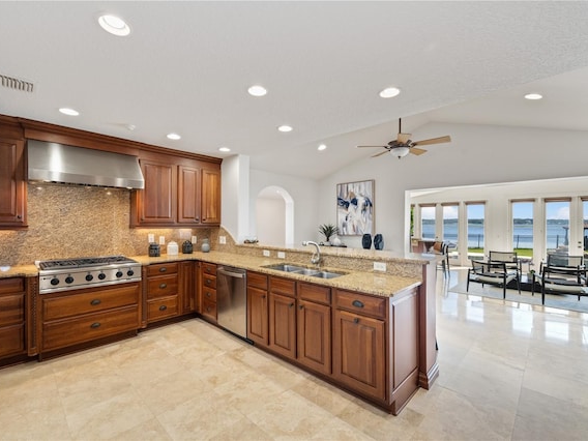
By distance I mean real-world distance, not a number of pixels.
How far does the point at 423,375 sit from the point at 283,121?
2716 millimetres

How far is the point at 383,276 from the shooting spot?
2630 millimetres

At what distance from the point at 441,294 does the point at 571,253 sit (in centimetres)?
478

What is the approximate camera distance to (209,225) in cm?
451

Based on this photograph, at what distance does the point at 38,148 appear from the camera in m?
2.87

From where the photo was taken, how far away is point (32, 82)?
6.63 ft

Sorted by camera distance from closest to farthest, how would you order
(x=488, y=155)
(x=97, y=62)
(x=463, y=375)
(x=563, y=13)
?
(x=563, y=13) < (x=97, y=62) < (x=463, y=375) < (x=488, y=155)

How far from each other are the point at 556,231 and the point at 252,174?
27.4ft

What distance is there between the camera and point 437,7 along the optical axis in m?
1.35

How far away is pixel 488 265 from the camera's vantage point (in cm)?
585

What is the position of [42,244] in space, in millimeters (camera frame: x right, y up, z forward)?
(-2990, -289, 3207)

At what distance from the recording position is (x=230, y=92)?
7.40ft

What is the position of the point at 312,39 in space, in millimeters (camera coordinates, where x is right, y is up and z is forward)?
(98, 1022, 1593)

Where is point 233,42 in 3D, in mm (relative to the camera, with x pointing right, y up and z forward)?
(-353, 1022, 1601)

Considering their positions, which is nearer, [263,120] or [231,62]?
[231,62]

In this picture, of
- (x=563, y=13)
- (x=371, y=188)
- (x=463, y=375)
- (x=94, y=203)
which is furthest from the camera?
(x=371, y=188)

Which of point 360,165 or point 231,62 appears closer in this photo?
point 231,62

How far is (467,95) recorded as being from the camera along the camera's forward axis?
7.67 ft

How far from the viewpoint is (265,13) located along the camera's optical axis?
138cm

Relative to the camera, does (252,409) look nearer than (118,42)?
No

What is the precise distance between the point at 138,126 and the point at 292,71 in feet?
6.70

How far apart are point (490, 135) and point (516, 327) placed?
3620 millimetres

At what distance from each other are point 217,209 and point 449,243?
788cm
